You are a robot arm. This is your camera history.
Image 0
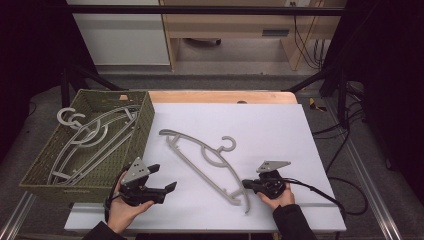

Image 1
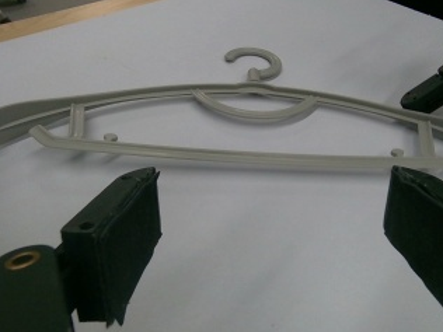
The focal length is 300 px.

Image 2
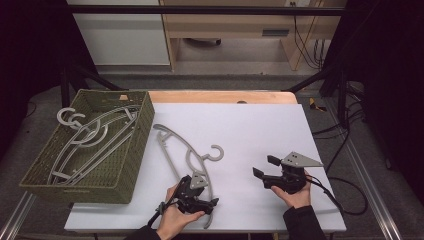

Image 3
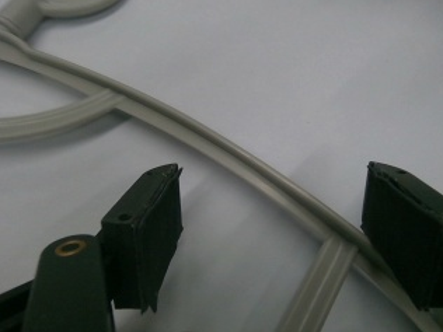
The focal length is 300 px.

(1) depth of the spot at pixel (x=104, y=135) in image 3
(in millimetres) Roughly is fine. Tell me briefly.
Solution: Close to 126 mm.
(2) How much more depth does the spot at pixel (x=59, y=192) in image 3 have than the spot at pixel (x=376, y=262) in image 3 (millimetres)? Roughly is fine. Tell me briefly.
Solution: Just about 28 mm.
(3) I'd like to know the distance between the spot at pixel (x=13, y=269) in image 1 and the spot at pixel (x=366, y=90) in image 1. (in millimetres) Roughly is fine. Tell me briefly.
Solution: It comes to 334 mm.
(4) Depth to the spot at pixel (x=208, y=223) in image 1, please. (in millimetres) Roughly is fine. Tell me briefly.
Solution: It's roughly 205 mm from the lens.
